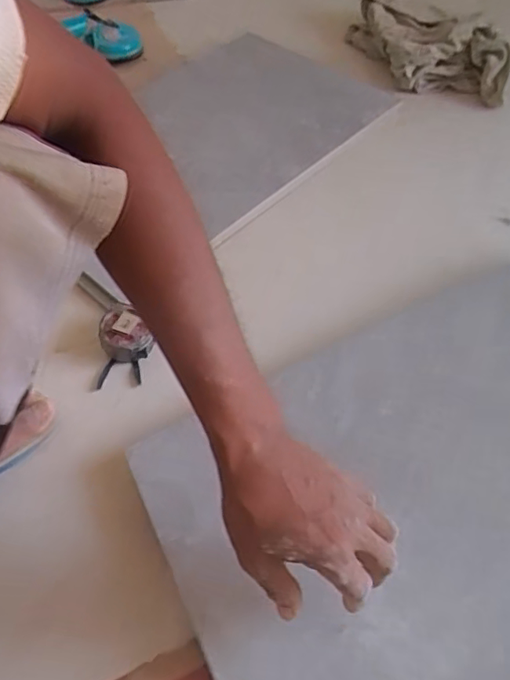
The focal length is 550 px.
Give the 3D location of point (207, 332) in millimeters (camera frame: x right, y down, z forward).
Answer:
(-29, -5, 333)

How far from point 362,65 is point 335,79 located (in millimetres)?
114

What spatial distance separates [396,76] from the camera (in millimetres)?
961

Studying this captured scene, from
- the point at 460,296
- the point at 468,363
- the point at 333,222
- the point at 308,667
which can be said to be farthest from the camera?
the point at 333,222

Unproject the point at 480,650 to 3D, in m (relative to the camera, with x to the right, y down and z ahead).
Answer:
(0.173, 0.238, 0.437)

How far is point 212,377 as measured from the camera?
0.34m

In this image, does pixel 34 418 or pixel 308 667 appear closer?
pixel 308 667

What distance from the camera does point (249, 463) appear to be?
0.35 metres

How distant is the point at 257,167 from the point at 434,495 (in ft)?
1.79

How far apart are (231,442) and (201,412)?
27mm

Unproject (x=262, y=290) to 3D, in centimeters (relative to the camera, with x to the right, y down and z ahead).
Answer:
(1.1, -7.2, 80.1)

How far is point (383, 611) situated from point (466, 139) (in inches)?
29.06

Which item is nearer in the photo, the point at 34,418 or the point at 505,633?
the point at 505,633

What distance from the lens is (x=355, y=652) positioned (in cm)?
43.8

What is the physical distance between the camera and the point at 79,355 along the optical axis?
661mm

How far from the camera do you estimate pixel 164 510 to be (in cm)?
51.2

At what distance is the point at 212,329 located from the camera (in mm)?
332

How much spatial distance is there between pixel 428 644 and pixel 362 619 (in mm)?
52

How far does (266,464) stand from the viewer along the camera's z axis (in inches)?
13.90

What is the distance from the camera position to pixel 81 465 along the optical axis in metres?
0.58

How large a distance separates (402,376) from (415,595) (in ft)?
0.69

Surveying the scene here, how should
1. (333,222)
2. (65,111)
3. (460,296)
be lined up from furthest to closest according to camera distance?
1. (333,222)
2. (460,296)
3. (65,111)

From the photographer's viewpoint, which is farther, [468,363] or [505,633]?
[468,363]
